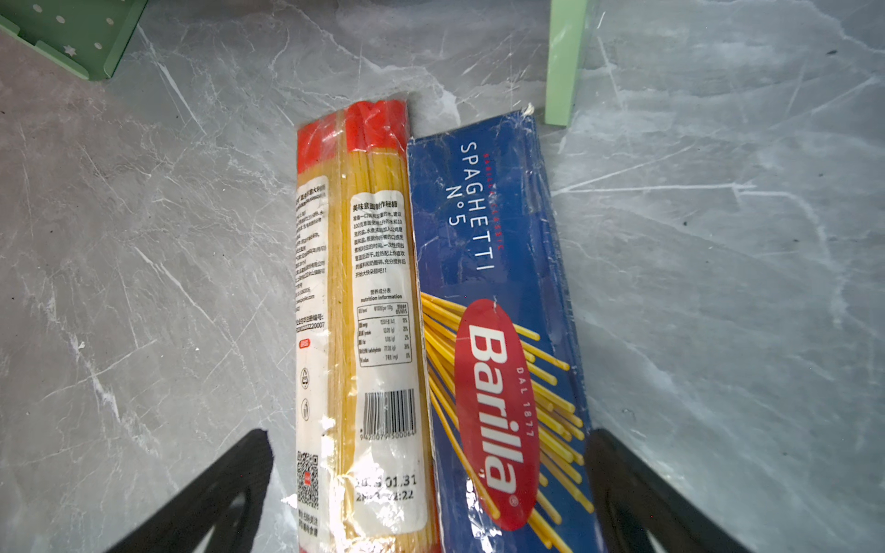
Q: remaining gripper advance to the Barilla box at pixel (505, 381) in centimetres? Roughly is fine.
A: 4 cm
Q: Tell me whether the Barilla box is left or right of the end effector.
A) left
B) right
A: B
